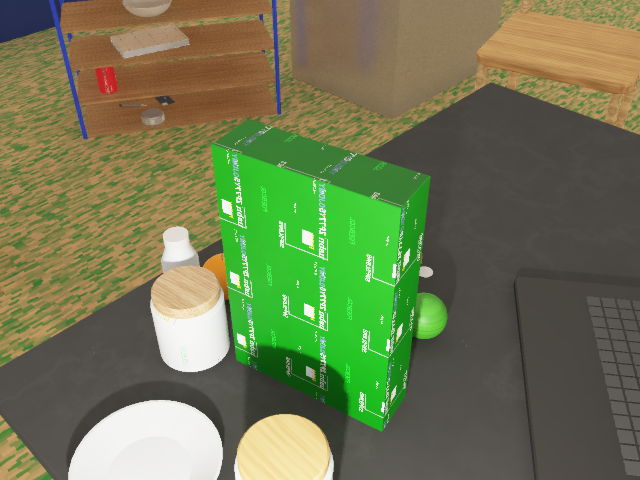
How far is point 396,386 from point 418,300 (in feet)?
0.428

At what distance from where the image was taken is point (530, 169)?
45.44 inches

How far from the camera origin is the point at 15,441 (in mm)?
1497

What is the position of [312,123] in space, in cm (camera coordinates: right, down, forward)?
(-2.9, -44.3, 260.6)

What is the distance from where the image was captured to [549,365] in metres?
0.801

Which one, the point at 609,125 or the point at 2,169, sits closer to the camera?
the point at 609,125

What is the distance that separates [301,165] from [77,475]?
0.382 m

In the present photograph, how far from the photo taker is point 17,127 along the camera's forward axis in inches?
102.06

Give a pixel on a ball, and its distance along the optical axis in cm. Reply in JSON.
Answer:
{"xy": [429, 316], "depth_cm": 81.5}

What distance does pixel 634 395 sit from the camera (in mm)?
765

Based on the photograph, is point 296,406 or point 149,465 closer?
point 149,465

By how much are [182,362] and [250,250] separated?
0.188 meters

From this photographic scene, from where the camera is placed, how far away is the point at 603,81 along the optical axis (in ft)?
6.037

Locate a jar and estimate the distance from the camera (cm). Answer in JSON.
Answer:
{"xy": [190, 318], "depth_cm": 75.8}

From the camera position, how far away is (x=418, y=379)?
31.52 inches

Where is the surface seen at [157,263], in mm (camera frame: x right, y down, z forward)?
(-466, 67, 1966)

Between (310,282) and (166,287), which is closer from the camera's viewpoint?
(310,282)

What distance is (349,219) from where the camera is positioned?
0.596m

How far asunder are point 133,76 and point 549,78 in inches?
60.51
